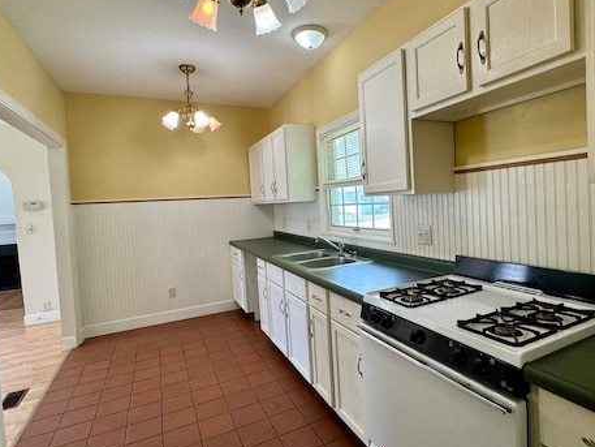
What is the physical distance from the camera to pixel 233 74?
326cm

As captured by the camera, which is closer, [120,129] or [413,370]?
[413,370]

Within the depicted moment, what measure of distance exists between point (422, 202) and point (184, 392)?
216 centimetres

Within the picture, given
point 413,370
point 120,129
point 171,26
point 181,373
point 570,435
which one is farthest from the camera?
point 120,129

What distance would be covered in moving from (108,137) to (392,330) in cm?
373

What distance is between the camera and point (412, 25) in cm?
188

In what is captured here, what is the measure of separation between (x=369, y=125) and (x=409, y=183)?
0.48 meters

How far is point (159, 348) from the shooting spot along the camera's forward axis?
3375mm

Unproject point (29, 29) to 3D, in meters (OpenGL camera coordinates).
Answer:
(-1.79, 1.31, -2.38)

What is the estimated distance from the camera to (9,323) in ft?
14.5

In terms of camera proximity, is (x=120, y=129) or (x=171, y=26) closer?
(x=171, y=26)

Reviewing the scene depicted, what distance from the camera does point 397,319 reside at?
1299 mm

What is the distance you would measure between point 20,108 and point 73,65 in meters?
0.91

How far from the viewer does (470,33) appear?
1268 millimetres

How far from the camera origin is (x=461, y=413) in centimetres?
105

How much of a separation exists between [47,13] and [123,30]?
1.34 ft

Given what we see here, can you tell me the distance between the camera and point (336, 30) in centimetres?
244

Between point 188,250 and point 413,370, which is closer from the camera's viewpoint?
point 413,370

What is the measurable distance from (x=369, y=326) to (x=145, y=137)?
350cm

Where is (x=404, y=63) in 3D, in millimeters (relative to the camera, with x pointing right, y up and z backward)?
(548, 812, -1627)

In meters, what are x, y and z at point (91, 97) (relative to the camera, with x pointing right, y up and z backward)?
(-2.17, 1.36, -3.74)

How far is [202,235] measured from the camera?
424 cm

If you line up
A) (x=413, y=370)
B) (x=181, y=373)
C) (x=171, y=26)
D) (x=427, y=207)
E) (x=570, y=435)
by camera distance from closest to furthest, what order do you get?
(x=570, y=435) < (x=413, y=370) < (x=427, y=207) < (x=171, y=26) < (x=181, y=373)
